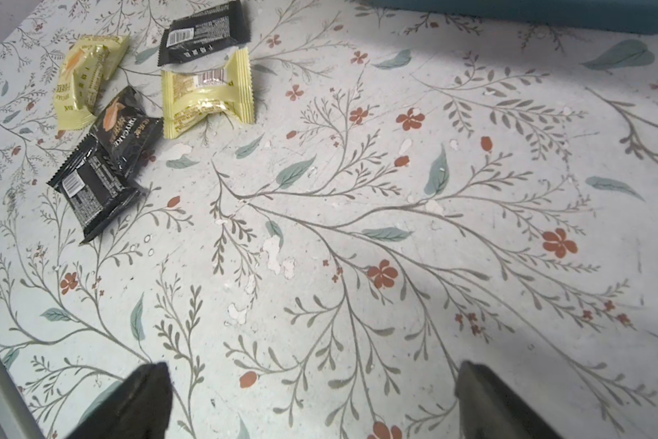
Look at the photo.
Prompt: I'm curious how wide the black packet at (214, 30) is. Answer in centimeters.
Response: approximately 4.1 centimeters

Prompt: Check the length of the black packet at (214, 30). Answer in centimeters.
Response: approximately 8.3 centimeters

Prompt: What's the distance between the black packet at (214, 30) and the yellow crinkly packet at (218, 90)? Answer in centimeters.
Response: approximately 8.9 centimeters

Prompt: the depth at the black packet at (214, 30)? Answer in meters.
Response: approximately 0.339 meters

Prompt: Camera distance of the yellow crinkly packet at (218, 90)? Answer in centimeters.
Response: approximately 28.0 centimeters

